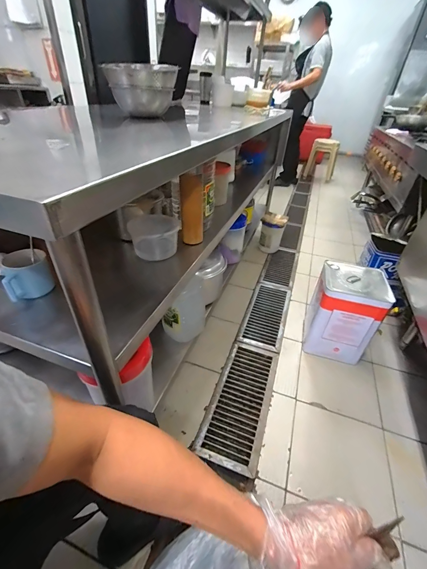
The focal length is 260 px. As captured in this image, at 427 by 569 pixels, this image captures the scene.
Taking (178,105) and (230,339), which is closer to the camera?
(230,339)

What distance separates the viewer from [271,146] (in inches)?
72.40

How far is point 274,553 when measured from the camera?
0.27m

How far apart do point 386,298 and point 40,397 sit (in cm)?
108.2

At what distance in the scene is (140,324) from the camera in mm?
551

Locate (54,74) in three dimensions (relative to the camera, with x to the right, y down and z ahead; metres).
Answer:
(-1.248, -1.652, 2.053)

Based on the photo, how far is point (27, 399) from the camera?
0.770 feet

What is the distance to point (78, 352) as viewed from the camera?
0.50 meters

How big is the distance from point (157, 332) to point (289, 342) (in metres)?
0.64

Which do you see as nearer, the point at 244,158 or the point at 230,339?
the point at 230,339

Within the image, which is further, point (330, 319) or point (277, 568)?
point (330, 319)

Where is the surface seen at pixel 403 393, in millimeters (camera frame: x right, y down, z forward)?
(764, 437, 1048)

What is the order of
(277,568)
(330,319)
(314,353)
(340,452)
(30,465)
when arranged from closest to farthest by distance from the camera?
(30,465), (277,568), (340,452), (330,319), (314,353)

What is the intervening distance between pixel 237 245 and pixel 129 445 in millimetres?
1119

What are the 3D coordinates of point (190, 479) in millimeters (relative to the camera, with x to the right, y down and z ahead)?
(-27, 229, 306)

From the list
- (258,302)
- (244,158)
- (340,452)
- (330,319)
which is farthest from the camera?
(244,158)

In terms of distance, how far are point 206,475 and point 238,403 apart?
0.72 meters

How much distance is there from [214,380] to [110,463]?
30.87 inches

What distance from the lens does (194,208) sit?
0.80 m

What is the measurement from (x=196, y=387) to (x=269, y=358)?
353 millimetres

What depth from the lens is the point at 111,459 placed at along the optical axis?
299 millimetres

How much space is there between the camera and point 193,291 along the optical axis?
82.1cm

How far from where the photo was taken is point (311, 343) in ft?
3.79
